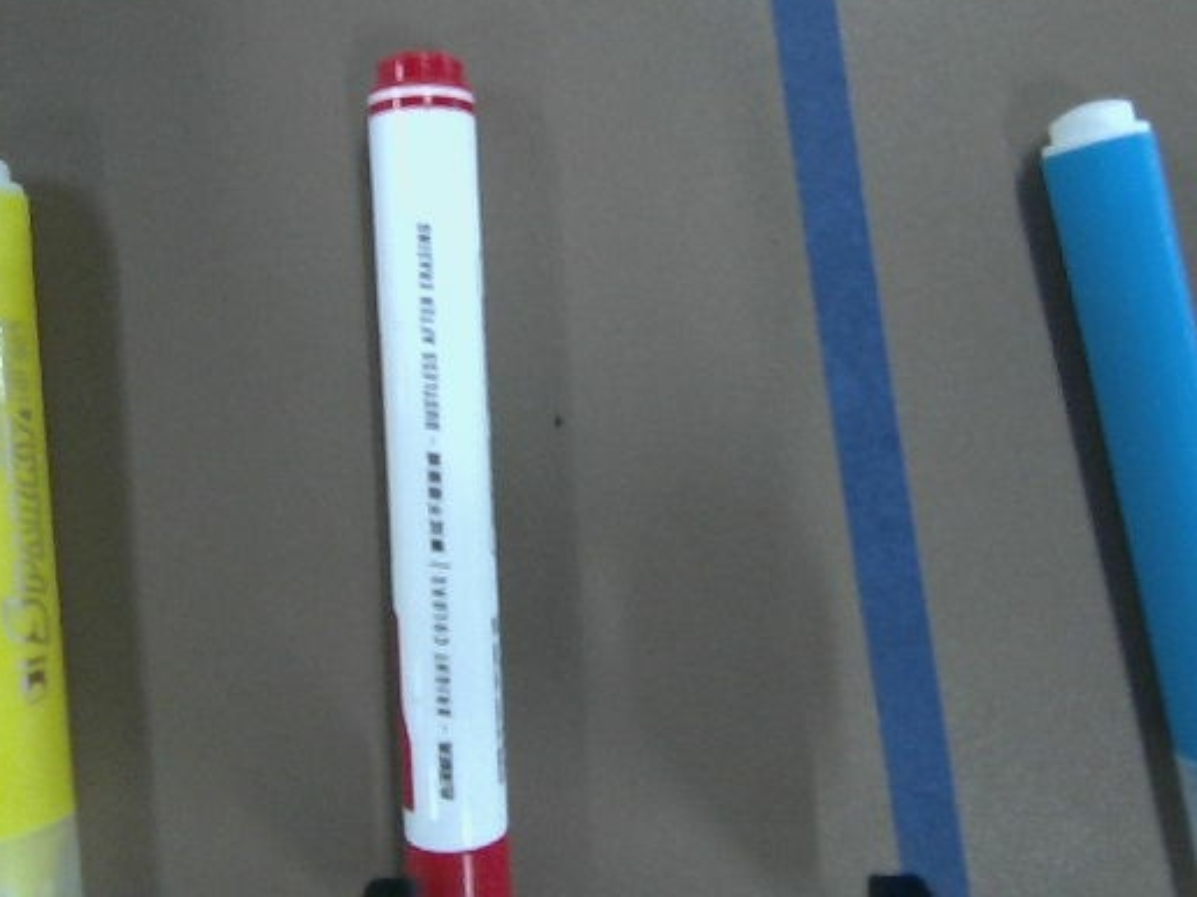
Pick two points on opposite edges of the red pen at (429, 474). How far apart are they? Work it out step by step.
Real size ≈ 1.5 cm
Edges: (387, 477), (491, 472)
Size in the image = √((491 - 387)² + (477 - 472)²) = 104 px
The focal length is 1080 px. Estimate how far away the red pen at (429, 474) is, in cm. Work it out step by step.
Distance = focal length · real size / size in the image = 1080 · 1.5 / 104 = 15.6 cm
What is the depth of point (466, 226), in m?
0.154
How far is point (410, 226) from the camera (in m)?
0.152
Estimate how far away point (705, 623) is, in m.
0.167
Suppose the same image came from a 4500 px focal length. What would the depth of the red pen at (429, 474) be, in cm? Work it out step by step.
Distance = focal length · real size / size in the image = 4500 · 1.5 / 104 = 64.9 cm
